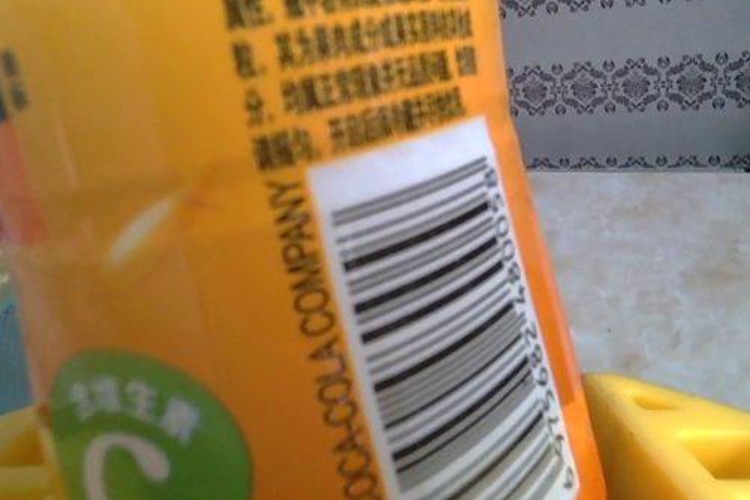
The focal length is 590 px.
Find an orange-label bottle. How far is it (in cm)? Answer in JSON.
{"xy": [222, 27], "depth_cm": 5.1}
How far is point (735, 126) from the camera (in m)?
0.683
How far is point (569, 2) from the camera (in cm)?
66.3
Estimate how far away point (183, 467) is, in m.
0.052
